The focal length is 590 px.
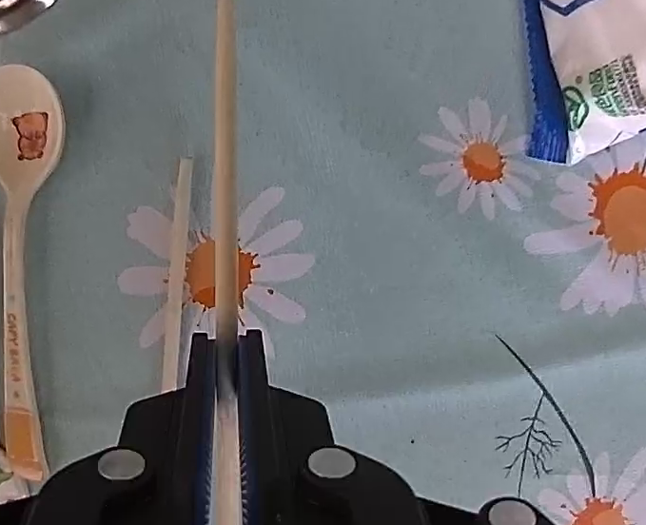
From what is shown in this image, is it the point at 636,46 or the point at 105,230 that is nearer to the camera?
the point at 636,46

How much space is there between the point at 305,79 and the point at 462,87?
0.051 meters

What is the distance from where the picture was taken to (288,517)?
0.075 m

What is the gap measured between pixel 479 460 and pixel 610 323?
59 mm

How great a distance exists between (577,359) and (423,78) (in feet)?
0.333

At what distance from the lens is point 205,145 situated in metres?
0.188

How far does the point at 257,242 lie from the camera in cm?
18.5

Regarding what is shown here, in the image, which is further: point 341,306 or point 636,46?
point 341,306

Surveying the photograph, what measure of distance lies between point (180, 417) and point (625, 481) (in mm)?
155

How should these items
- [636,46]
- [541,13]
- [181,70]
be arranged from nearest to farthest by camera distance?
[636,46]
[541,13]
[181,70]

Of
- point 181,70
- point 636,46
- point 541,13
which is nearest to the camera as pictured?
point 636,46

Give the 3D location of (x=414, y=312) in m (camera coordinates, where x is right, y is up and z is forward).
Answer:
(0.028, -0.015, 0.179)

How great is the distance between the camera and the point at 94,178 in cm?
19.3

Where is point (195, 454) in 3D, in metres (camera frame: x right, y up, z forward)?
(-0.018, -0.029, 0.084)

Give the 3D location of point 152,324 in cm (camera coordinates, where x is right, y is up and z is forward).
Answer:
(-5.6, -2.1, 18.9)

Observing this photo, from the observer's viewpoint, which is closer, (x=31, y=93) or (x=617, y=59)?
(x=617, y=59)

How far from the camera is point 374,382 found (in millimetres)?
180

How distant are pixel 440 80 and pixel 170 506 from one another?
0.494ft

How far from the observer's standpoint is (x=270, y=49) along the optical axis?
186 mm

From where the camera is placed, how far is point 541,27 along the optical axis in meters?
0.170

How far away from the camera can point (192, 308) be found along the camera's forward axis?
187 millimetres

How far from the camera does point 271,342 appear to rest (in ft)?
0.604

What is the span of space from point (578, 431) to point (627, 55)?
0.373 feet
